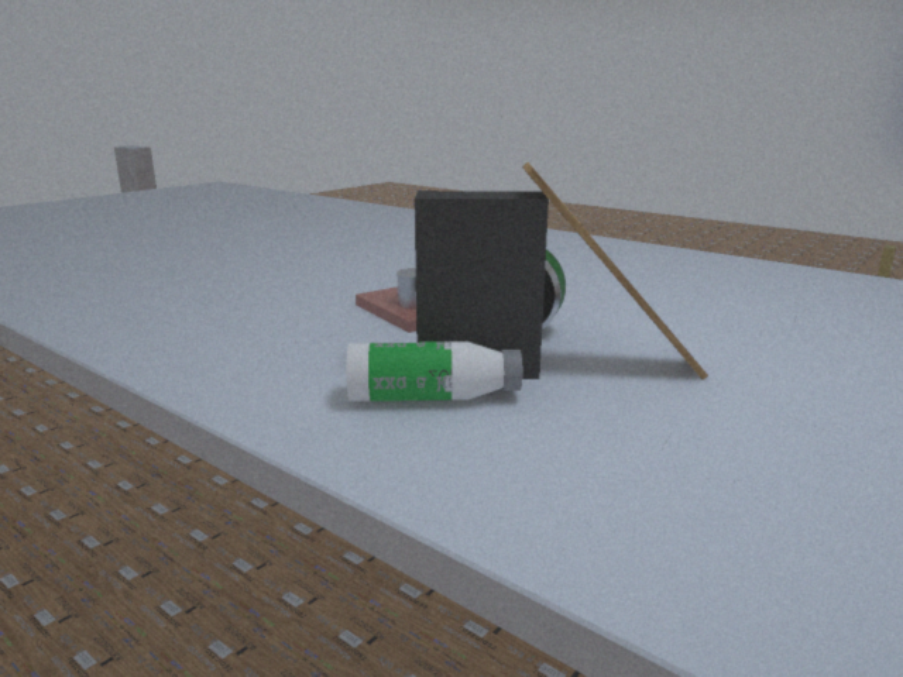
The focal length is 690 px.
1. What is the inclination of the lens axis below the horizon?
20 degrees
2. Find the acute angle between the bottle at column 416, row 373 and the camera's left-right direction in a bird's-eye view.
2 degrees
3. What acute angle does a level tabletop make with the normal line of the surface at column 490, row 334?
0 degrees
